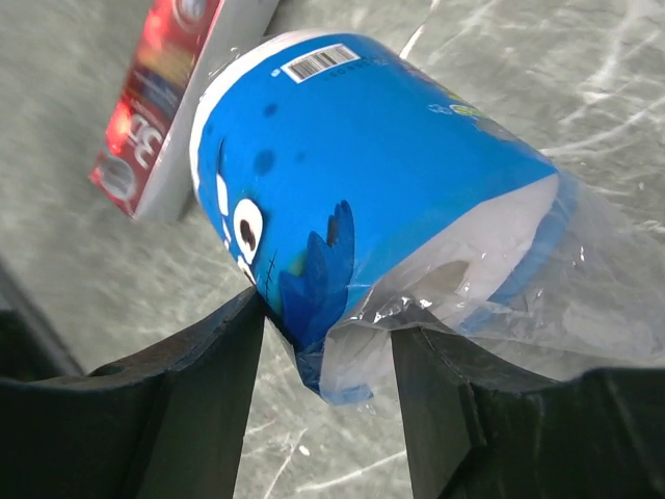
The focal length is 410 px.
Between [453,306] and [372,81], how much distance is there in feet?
0.25

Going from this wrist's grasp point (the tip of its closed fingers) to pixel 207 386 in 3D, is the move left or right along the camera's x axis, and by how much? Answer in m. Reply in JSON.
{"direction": "left", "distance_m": 0.023}

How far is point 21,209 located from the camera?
418mm

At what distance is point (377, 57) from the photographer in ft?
0.47

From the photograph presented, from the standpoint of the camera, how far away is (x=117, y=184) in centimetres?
28.6

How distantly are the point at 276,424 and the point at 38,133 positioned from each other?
1.169 ft

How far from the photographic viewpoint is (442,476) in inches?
2.91

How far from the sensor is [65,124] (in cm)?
37.0

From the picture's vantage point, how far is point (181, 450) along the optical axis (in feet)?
0.24

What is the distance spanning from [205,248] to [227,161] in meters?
0.18

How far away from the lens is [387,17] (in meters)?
0.23

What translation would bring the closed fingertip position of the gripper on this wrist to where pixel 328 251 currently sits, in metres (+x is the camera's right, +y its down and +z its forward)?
(0.002, -0.017, -0.038)

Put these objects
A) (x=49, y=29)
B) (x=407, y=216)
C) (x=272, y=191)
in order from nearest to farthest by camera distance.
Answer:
(x=407, y=216) → (x=272, y=191) → (x=49, y=29)

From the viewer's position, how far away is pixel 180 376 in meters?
0.07

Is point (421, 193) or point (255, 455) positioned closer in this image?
point (421, 193)

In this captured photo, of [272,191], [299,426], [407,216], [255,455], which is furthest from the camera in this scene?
[255,455]

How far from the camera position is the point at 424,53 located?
0.22 m

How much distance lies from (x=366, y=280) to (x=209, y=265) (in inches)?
8.81

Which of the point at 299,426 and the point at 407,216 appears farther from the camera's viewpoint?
the point at 299,426

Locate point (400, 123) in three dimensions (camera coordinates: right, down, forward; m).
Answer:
(0.018, -0.036, 0.120)

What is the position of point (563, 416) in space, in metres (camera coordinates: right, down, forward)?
(0.021, 0.016, 0.037)

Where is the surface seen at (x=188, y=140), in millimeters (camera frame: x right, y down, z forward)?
(-99, -70, 267)

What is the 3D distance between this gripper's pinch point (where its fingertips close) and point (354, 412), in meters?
0.14

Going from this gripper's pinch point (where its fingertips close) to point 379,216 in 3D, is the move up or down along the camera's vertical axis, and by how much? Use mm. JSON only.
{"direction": "up", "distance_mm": 26}

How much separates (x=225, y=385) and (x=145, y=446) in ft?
0.12

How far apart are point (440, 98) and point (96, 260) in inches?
13.80

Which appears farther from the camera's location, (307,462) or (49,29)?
(49,29)
